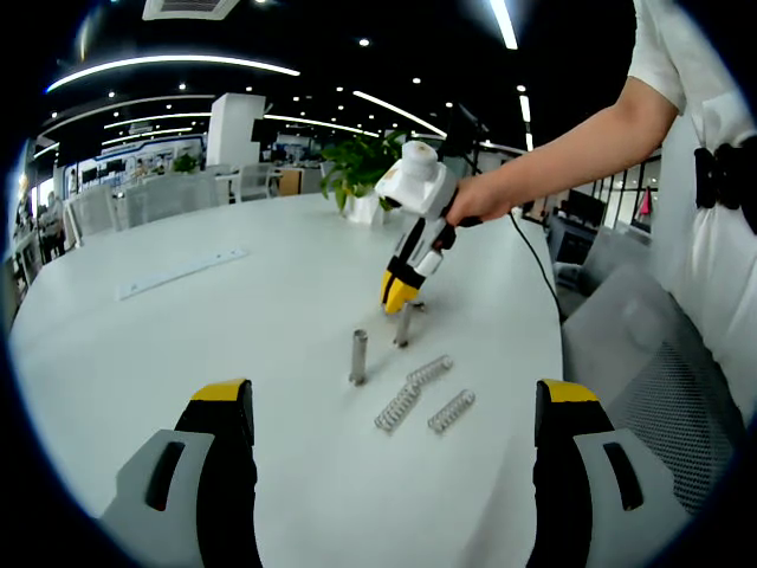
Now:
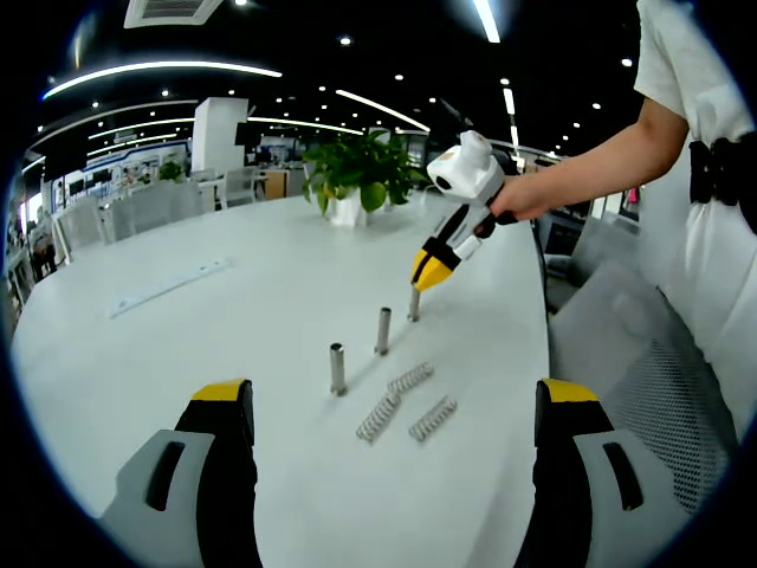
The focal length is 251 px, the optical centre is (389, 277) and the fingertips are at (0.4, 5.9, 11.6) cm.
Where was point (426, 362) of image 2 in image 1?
[445, 355]
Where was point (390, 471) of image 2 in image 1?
[408, 462]
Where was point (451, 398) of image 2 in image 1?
[469, 391]
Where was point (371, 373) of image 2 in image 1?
[391, 364]
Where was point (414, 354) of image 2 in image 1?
[433, 347]
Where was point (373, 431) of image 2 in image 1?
[392, 421]
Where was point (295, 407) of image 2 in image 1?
[311, 396]
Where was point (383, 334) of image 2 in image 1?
[403, 326]
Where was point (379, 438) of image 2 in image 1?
[397, 428]
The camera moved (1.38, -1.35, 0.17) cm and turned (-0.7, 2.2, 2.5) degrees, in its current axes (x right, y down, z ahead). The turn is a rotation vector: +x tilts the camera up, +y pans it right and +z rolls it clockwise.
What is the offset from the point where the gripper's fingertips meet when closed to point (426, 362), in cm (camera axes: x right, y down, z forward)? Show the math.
In image 1: (445, 355)
Lens distortion: too large to triangulate
Depth by eye: about 27.0 cm
Right of the camera: about 4.2 cm
Down from the camera: about 9.6 cm
From the fingertips = (right, down, depth) - fingertips = (4.2, 9.6, 27.0) - (0.4, 5.9, 11.6) = (3.8, 3.7, 15.4) cm
Would closing now pinch that exact spot? no
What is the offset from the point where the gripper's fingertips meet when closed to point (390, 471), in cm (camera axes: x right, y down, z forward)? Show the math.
In image 1: (408, 462)
Lens distortion: too large to triangulate
Depth by eye: about 15.2 cm
Right of the camera: about 0.1 cm
Down from the camera: about 15.0 cm
From the fingertips = (right, down, depth) - fingertips = (0.1, 15.0, 15.2) - (0.4, 5.9, 11.6) = (-0.3, 9.1, 3.6) cm
Would closing now pinch that exact spot? no
